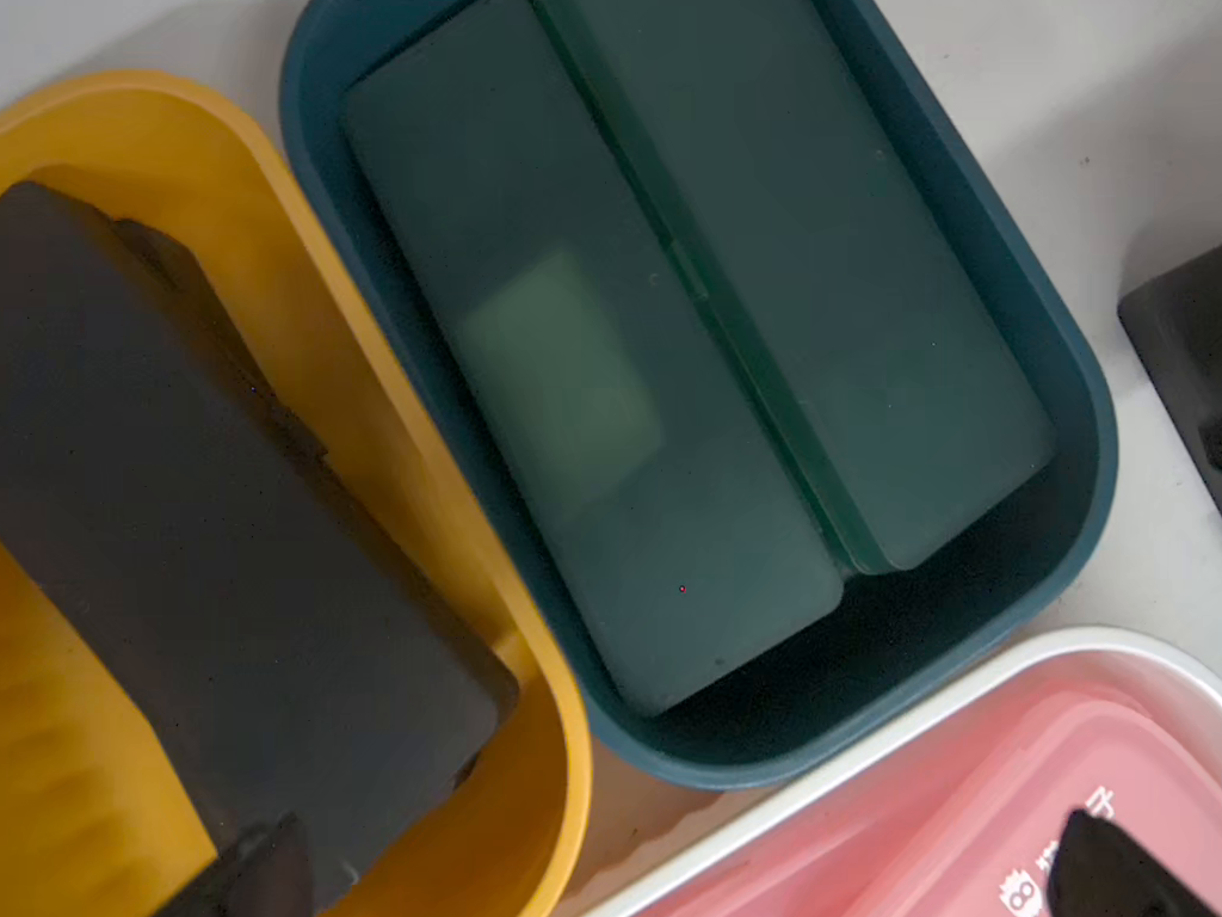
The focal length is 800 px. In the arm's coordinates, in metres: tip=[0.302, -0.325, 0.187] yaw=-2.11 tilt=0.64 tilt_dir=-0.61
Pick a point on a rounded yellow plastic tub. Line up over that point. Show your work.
Rounded yellow plastic tub: pixel (31, 837)
Going straight down, the gripper lands at: (659, 688)
Gap right in the picture ~ -0.174 m
Gap up in the picture ~ -0.040 m
Picture right, in the arm's axes = (cos(yaw), sin(yaw)) = (cos(-2.11), sin(-2.11)) = (-0.513, -0.858)
Picture up, in the arm's axes = (-sin(yaw), cos(yaw)) = (0.858, -0.513)
Move = gap right * picture right + gap up * picture up = -0.174 * (-0.513, -0.858) + (-0.040) * (0.858, -0.513) = (0.055, 0.170) m
Goal = tip + move = (0.302, -0.325) + (0.055, 0.170) = (0.357, -0.155) m
Distance to move = sqrt(0.055**2 + 0.170**2) = 0.179 m
Lined up already (within 0.02 m)? 0.179 >= 0.02, so no
